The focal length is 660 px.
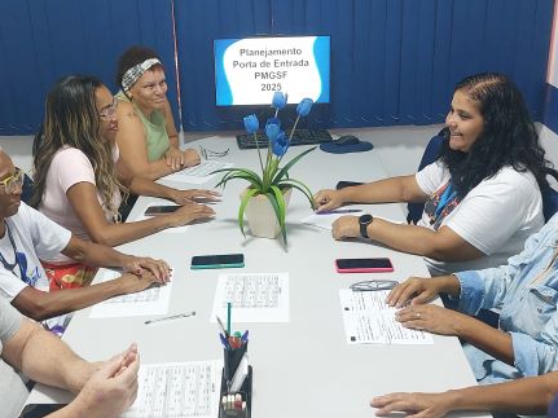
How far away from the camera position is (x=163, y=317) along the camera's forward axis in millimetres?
1683

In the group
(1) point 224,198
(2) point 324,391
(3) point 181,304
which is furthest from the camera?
(1) point 224,198

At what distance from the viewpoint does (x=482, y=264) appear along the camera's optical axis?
2163 mm

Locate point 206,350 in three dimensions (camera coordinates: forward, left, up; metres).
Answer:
(1.53, 0.17, -0.33)

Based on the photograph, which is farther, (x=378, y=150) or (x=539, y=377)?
(x=378, y=150)

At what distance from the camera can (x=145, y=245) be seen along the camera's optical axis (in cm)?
219

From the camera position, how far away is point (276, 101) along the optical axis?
205 centimetres

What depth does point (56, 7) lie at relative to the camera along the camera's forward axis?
3373 millimetres

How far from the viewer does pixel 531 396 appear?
1413mm

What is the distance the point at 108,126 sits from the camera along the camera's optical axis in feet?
8.39

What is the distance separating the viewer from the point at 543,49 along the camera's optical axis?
11.8 ft

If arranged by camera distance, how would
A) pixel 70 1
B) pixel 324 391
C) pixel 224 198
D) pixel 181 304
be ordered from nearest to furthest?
pixel 324 391
pixel 181 304
pixel 224 198
pixel 70 1

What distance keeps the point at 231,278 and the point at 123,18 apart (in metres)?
2.07

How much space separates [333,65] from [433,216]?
1.39 metres

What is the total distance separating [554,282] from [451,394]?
51 cm

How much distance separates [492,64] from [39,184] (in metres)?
2.48

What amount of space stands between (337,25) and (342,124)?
553 millimetres

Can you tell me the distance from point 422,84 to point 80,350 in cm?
266

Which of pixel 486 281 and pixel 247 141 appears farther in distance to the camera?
pixel 247 141

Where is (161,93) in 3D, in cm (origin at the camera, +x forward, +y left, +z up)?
(311, 56, 55)

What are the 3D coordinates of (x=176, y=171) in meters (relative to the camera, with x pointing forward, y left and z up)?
(3.03, 0.48, 0.17)

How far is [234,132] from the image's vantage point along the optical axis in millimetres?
3748

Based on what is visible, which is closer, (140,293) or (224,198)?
(140,293)
